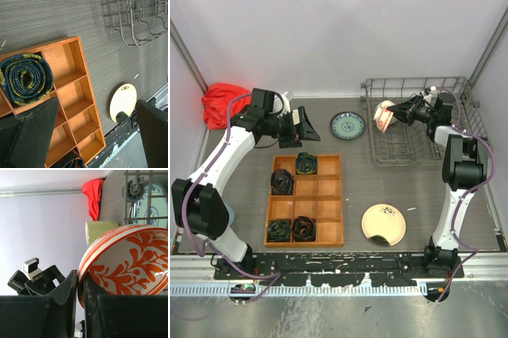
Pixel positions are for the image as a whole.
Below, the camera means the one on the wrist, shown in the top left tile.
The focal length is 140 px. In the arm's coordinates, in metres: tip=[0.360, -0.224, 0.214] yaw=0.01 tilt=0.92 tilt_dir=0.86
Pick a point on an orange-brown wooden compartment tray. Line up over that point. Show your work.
Orange-brown wooden compartment tray: at (71, 63)
Going straight down, the gripper lands at: (45, 78)
Error right in the picture ~ 0.082 m
Error up in the picture ~ 0.021 m
Picture right, in the arm's axes = (cos(yaw), sin(yaw)) = (cos(0.01), sin(0.01)) = (1.000, 0.010)
Picture up, in the arm's axes = (-sin(yaw), cos(yaw)) = (-0.010, 1.000)
Move = error right * picture right + error up * picture up = 0.082 * (1.000, 0.010) + 0.021 * (-0.010, 1.000) = (0.082, 0.022) m
Target = tip + move = (0.360, -0.224) + (0.082, 0.022) = (0.442, -0.202) m
Distance to move = sqrt(0.082**2 + 0.022**2) = 0.085 m
Lined up before the move (within 0.02 m)? 0.085 >= 0.02, so no
